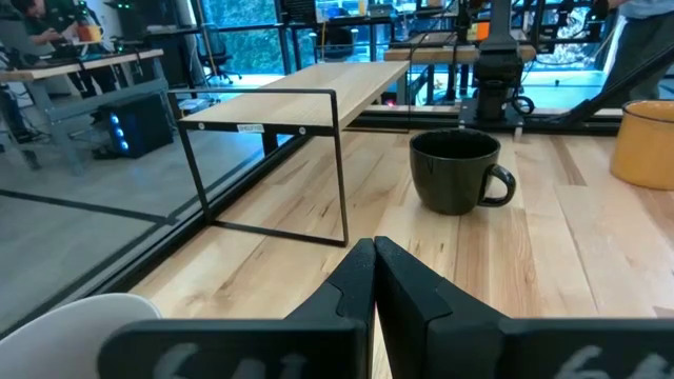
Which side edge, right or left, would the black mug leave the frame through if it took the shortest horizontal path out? right
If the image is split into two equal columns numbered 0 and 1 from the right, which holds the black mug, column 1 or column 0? column 0
